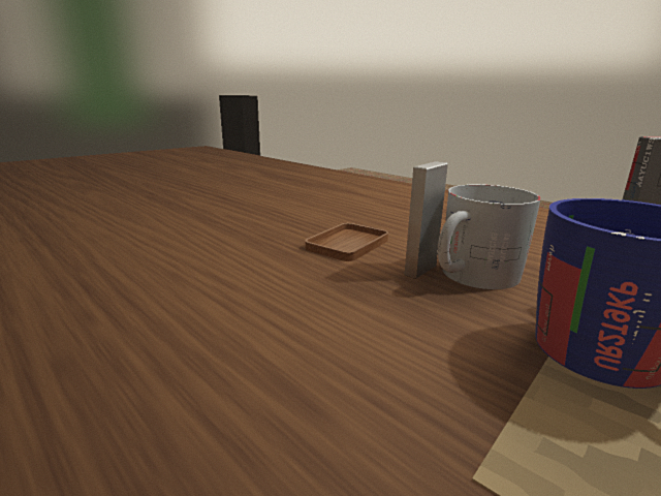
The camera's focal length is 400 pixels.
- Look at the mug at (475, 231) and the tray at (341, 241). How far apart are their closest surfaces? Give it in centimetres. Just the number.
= 8.2
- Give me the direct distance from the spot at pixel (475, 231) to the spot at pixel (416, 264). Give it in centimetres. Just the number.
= 6.2
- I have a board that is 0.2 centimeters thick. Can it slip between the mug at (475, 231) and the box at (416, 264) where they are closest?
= Yes
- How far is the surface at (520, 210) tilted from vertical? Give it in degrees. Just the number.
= 0
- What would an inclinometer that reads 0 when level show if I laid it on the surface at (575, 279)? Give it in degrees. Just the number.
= 86
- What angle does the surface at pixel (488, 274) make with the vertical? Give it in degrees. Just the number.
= 3
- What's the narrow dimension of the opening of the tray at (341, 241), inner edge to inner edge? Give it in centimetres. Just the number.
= 6.2
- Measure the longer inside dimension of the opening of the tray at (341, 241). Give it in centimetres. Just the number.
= 8.9
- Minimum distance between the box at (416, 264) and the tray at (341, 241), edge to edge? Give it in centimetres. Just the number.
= 6.1
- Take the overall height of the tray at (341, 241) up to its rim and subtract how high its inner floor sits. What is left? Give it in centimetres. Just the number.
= 0.8
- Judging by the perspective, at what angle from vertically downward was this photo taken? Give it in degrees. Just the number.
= 69
